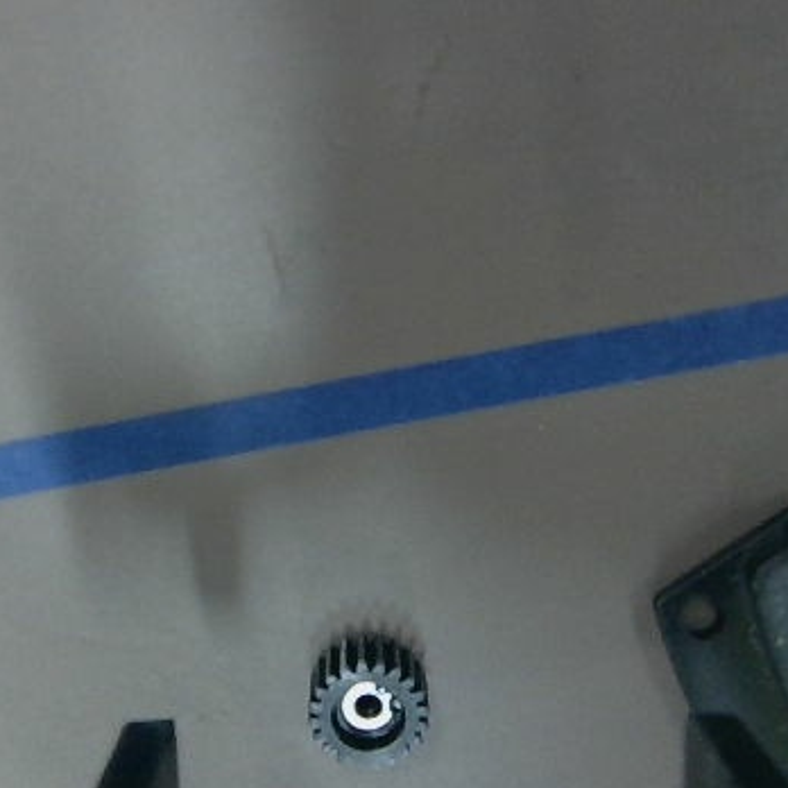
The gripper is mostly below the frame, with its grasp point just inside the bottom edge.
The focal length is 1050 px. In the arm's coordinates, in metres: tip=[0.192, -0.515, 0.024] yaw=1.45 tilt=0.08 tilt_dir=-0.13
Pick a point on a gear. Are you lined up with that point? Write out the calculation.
Gear: pixel (367, 684)
Spot straight below the gripper: (416, 677)
Error right in the picture ≈ -0.009 m
Error up in the picture ≈ -0.002 m
Picture right, in the arm's axes = (cos(yaw), sin(yaw)) = (cos(1.45), sin(1.45)) = (0.121, 0.993)
Picture up, in the arm's axes = (-sin(yaw), cos(yaw)) = (-0.993, 0.121)
Move = error right · picture right + error up · picture up = -0.009 · (0.121, 0.993) + (-0.002) · (-0.993, 0.121) = (0.001, -0.009) m
New position = tip + move = (0.192, -0.515) + (0.001, -0.009) = (0.193, -0.524) m
Length of the move = √(0.001² + (-0.009)²) = 0.009 m
Lined up (within 0.02 m)? 0.009 < 0.02, so yes
